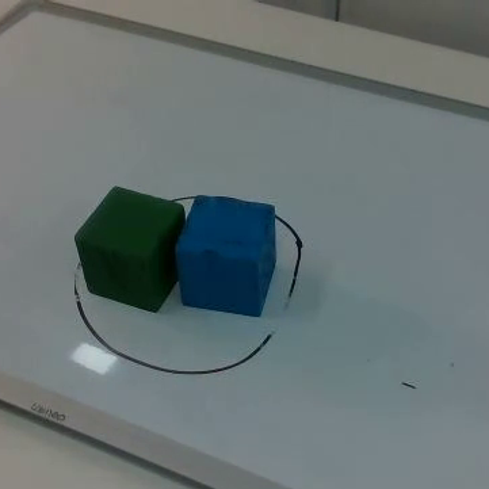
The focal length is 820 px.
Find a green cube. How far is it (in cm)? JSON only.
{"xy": [128, 240], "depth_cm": 48.2}
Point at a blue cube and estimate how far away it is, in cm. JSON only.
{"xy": [226, 244], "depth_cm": 47.4}
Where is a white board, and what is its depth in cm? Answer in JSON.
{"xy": [477, 247], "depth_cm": 54.5}
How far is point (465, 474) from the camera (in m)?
0.432
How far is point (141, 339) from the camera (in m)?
0.499
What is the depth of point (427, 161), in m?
0.606
